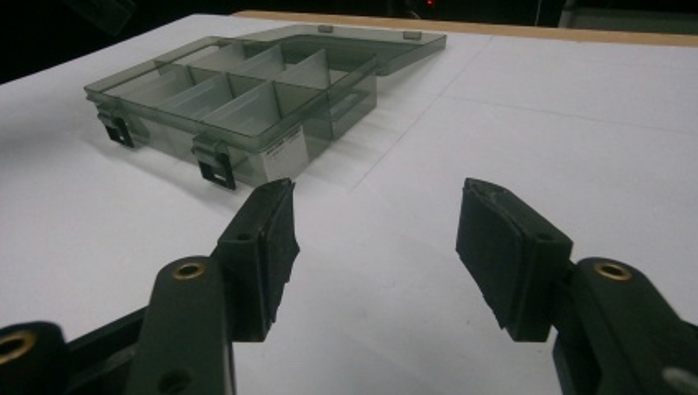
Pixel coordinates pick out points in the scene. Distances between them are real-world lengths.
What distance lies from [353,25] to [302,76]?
248 mm

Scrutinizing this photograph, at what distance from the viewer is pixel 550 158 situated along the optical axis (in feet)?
0.709

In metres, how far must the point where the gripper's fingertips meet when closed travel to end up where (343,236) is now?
0.075

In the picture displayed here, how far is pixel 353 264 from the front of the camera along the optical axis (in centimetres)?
17.1

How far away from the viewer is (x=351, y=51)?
269mm

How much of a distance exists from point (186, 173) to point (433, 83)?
0.213 metres

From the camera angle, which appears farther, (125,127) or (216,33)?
(216,33)

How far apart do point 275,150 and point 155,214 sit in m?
0.085

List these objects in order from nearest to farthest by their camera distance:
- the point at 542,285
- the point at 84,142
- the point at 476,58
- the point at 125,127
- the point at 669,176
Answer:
the point at 542,285
the point at 669,176
the point at 125,127
the point at 84,142
the point at 476,58

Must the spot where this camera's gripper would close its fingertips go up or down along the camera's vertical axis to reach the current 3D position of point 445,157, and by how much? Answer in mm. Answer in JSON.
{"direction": "up", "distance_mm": 32}

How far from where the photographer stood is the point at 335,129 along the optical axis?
0.245 meters

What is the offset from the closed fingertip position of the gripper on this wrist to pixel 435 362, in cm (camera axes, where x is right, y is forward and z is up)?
(2.4, 2.1, -5.5)

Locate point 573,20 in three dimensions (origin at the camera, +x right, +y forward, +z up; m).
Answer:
(0.835, 1.315, 0.655)

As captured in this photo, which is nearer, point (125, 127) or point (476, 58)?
point (125, 127)

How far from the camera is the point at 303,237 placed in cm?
18.7

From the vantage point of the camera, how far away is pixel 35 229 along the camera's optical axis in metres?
0.215

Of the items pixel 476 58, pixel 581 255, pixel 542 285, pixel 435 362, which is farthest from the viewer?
pixel 476 58

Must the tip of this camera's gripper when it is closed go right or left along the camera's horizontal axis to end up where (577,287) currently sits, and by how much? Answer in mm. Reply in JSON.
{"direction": "right", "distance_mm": 35}

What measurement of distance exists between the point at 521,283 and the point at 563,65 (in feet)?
1.027

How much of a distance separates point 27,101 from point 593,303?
515 mm

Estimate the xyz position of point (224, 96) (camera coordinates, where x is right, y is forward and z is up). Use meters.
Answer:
(-0.095, 0.275, 0.078)

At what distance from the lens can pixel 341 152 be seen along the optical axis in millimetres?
243

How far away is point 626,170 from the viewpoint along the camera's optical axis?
202mm

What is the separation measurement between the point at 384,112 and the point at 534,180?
12.2 centimetres

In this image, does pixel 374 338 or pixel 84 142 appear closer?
pixel 374 338

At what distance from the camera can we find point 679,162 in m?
0.204

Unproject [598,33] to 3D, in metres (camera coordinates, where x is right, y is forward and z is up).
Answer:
(0.257, 0.365, 0.168)
